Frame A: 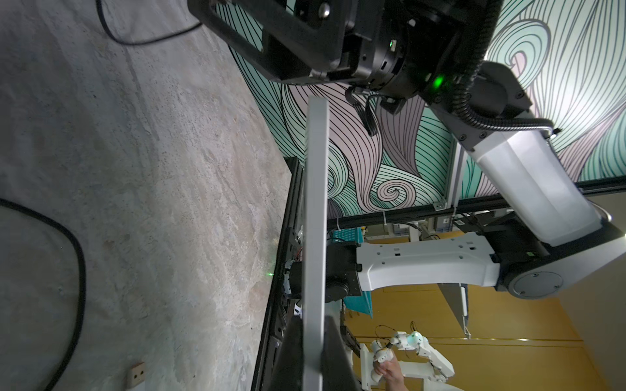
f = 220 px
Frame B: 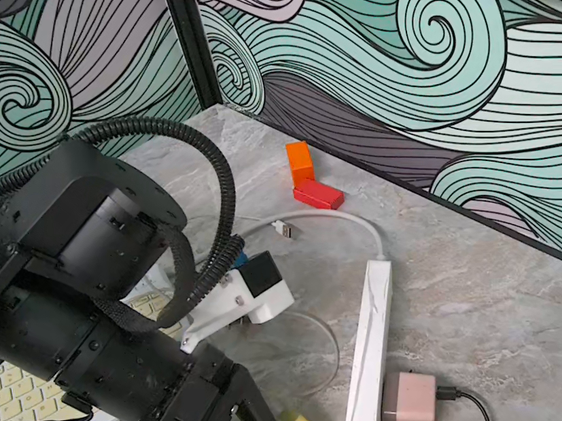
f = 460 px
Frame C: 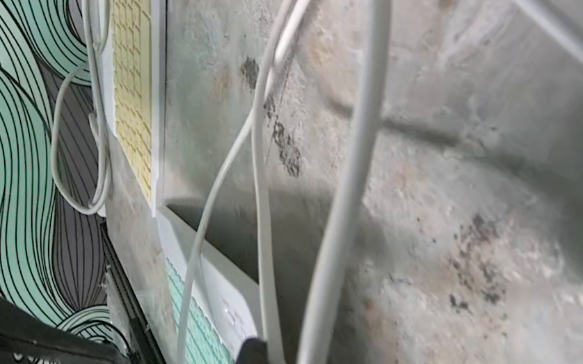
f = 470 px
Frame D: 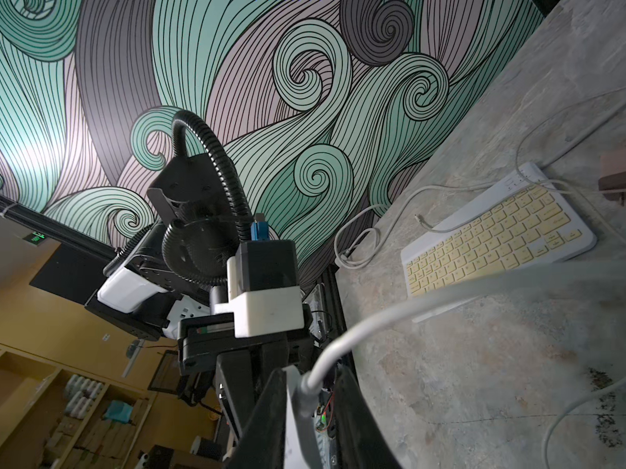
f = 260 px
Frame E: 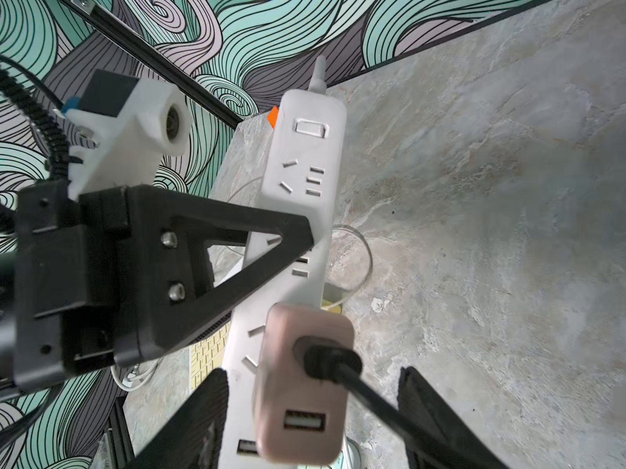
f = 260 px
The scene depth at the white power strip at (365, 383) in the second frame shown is 37 centimeters.
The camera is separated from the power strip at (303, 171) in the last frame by 15 centimeters.
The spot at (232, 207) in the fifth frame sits 13 centimeters from the camera.
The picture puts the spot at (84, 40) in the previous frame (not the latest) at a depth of 51 centimeters.
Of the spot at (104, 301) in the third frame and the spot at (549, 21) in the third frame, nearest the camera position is the spot at (549, 21) in the third frame.
